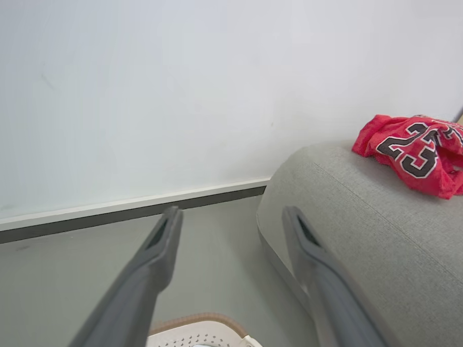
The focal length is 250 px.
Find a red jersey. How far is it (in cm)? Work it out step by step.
Location: (415, 153)
Edges: (412, 189), (432, 117)
Size in pixels = sqrt((432 - 412)^2 + (189 - 117)^2) = 75 px
Actual size ≈ 11.5 cm
Distance = focal length * actual size / size in pixels = 250 * 11.5 / 75 = 38.3 cm
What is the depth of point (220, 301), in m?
0.569
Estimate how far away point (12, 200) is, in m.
0.518
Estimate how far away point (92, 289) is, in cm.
52.7
